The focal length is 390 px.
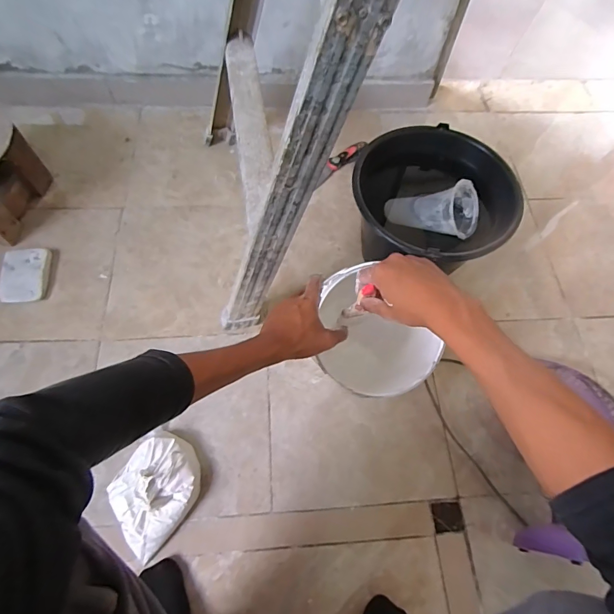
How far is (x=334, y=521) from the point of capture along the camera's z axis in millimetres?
599

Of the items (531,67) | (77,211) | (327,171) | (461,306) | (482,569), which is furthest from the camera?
(531,67)

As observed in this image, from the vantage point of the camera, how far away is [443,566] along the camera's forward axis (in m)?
0.576

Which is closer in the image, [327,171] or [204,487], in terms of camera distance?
[204,487]

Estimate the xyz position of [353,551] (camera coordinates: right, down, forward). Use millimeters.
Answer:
(70, 365, 583)

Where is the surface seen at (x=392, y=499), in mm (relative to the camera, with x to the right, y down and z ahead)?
(133, 301, 611)

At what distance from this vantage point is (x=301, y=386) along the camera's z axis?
68.2cm

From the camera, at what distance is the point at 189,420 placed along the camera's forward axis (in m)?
0.647

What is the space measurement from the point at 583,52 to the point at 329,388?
1.384 meters

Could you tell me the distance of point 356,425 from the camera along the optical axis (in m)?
0.663

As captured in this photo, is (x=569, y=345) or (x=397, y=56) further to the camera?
(x=397, y=56)

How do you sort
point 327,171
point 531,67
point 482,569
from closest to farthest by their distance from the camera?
point 482,569 → point 327,171 → point 531,67

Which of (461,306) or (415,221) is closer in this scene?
(461,306)

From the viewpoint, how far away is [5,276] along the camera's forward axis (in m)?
0.699

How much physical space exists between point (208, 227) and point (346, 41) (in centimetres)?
54.5

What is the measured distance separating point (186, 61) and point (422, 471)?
3.067 feet

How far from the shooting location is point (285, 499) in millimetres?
607

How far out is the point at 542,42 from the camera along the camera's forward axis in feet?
4.171

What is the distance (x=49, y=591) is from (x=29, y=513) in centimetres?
4.4

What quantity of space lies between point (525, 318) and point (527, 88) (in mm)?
686

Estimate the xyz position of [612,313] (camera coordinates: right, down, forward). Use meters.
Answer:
(0.587, 0.013, 0.750)

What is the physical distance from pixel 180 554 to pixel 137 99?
36.60 inches

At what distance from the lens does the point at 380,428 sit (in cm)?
66.1
